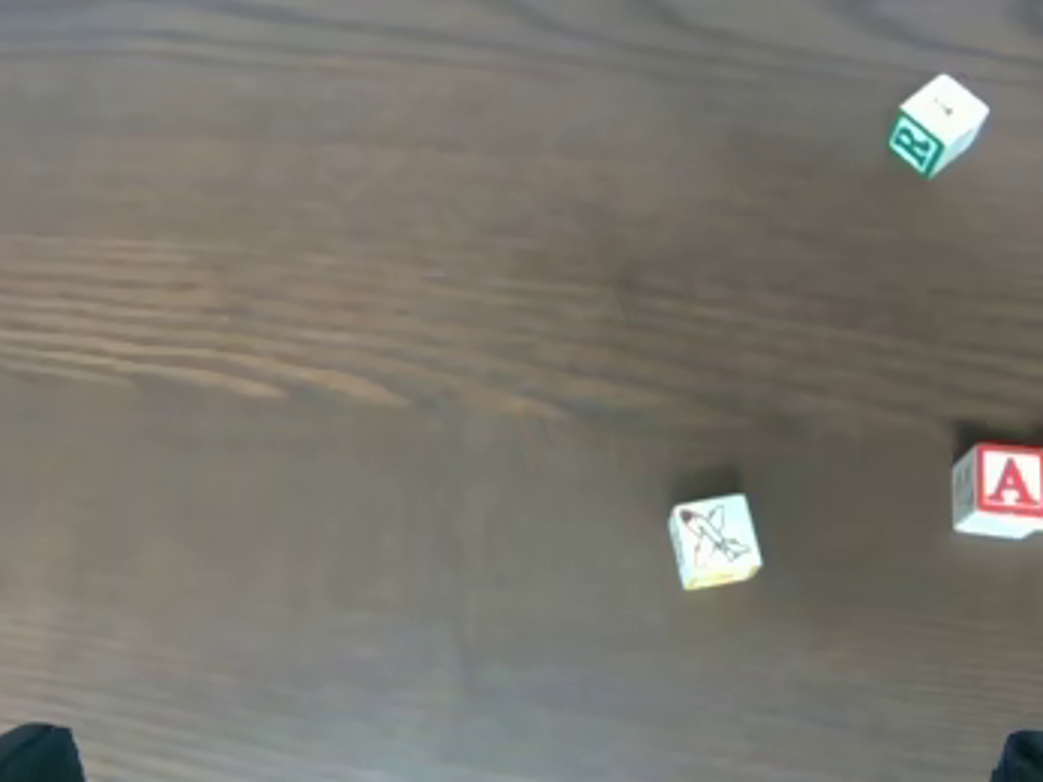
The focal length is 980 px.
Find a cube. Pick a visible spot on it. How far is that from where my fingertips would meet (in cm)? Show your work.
Where the fingertips would meet: pixel (515, 779), depth ~ 9.5 cm
Cube: pixel (942, 115), depth ~ 45.7 cm
Ahead = object depth - fingertip depth = 45.7 - 9.5 = 36.2 cm
Right of the fingertips ~ 19.7 cm
Down from the fingertips ~ -18.3 cm
Total distance = sqrt(ahead**2 + right**2 + down**2) = sqrt(36.2**2 + 19.7**2 + (-18.3)**2) = 45.1 cm
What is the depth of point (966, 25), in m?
0.510
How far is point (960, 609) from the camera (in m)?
0.409
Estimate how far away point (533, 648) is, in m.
0.416
